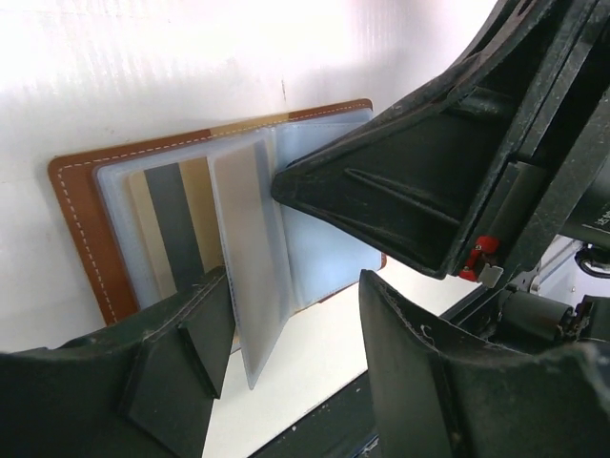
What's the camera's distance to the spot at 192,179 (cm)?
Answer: 15.0 cm
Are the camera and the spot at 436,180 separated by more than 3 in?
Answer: yes
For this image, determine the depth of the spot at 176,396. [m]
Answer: 0.083 m
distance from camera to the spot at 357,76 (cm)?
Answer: 19.8 cm
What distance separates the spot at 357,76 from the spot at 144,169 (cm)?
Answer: 12.0 cm
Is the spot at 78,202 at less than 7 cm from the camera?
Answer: no
